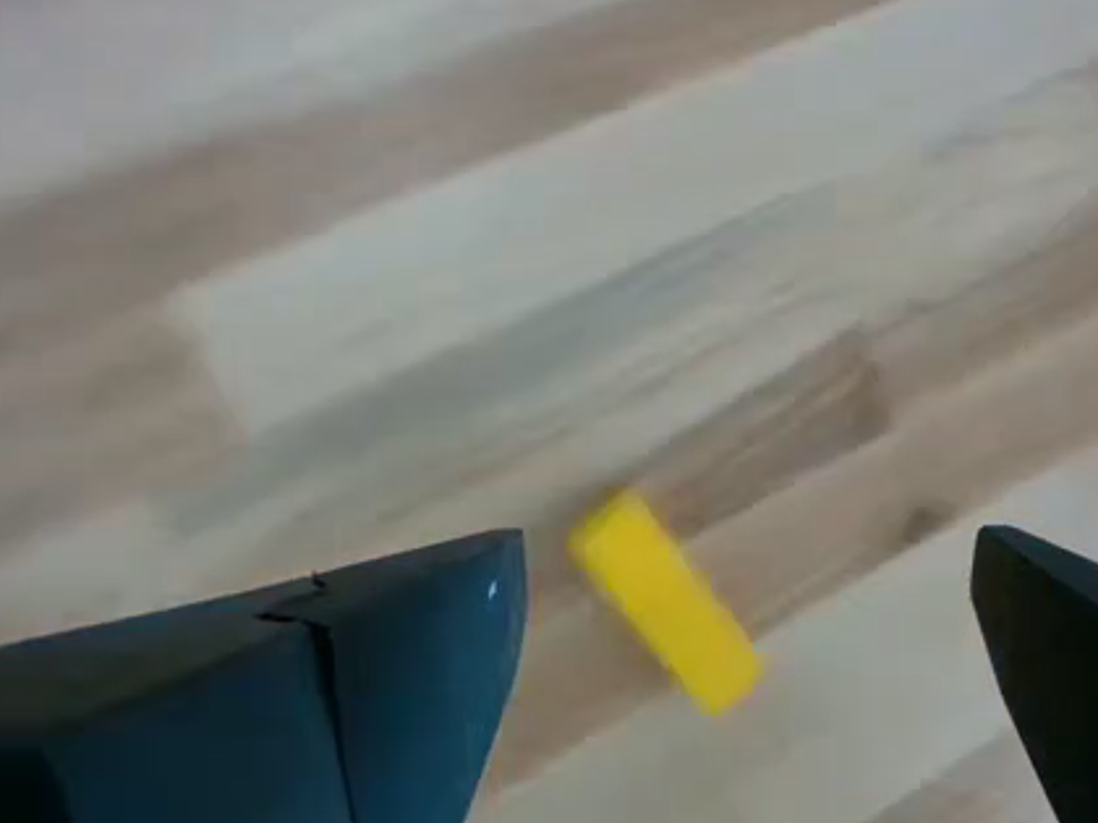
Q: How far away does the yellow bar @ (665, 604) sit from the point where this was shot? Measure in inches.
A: 10.3
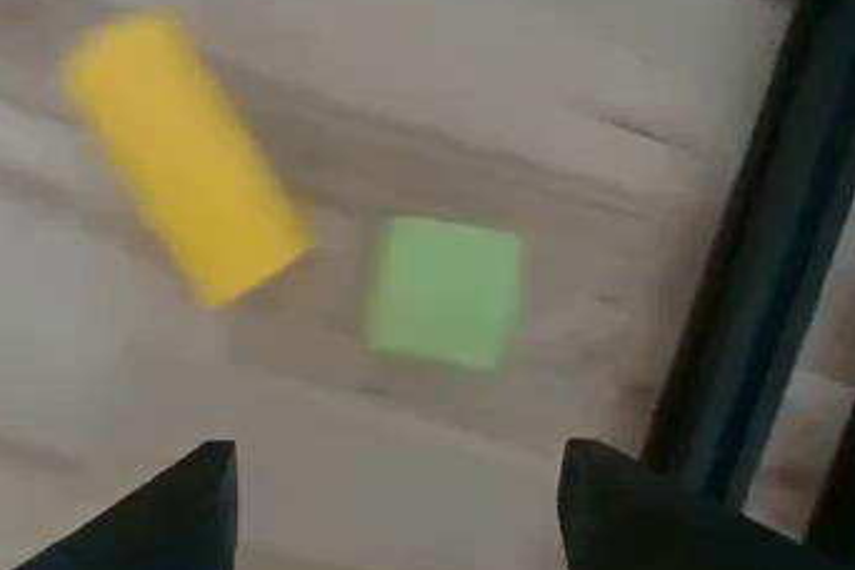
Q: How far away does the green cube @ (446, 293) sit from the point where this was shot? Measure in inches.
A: 7.0
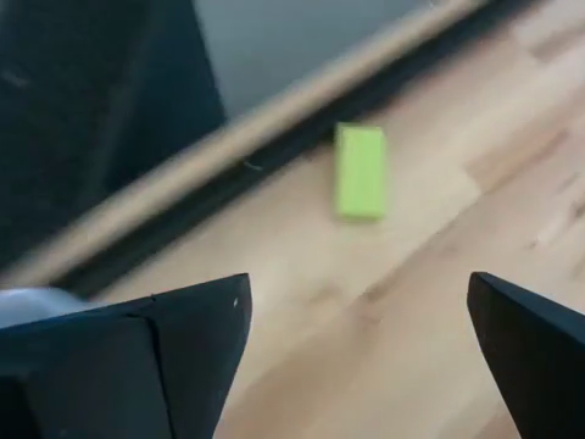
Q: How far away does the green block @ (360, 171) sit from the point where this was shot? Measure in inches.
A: 10.3
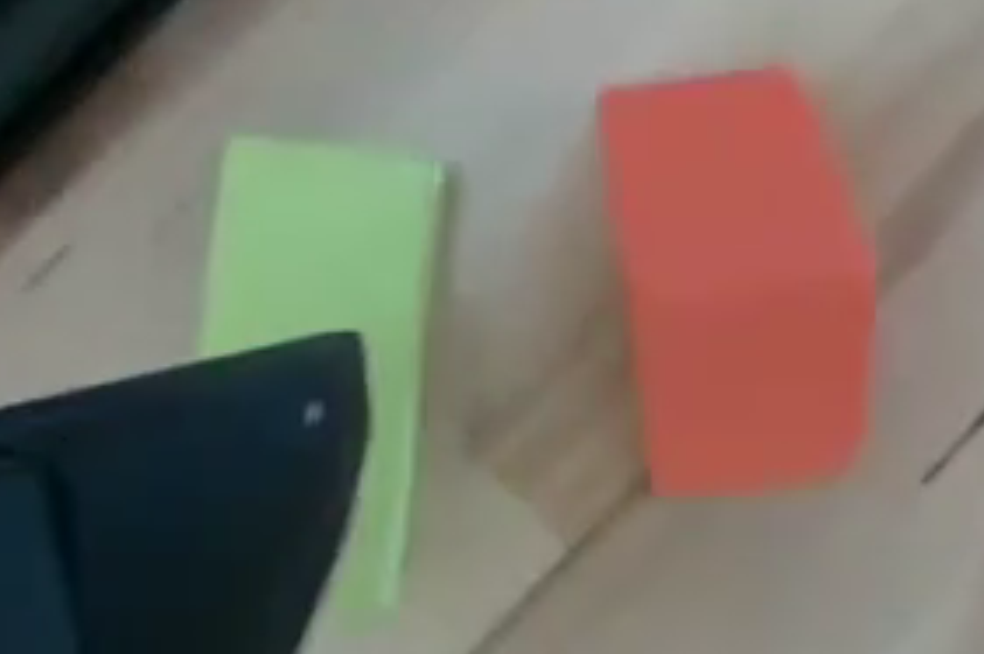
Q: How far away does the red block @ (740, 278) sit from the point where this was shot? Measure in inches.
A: 5.5
